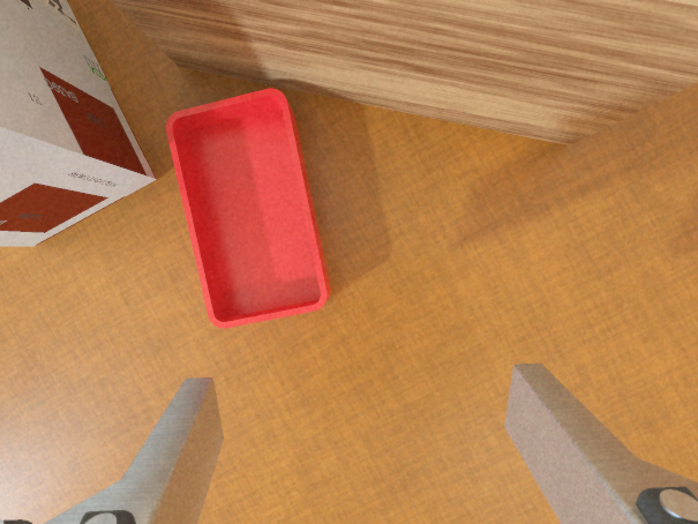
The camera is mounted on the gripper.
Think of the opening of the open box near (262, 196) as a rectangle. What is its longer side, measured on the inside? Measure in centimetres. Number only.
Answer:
6.3
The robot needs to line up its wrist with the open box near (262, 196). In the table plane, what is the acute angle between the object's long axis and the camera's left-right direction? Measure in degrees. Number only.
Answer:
78
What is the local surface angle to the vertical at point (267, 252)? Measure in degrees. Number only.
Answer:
90
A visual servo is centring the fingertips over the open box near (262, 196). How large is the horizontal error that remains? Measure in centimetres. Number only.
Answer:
5.8
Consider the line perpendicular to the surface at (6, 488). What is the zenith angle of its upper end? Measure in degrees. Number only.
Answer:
0
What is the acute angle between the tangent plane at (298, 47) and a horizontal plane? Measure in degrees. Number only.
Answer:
90
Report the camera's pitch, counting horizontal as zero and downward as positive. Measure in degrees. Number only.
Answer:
87
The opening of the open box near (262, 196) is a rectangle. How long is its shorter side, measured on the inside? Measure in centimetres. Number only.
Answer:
3.4
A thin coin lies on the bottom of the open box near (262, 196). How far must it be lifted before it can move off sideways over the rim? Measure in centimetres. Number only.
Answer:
1.2
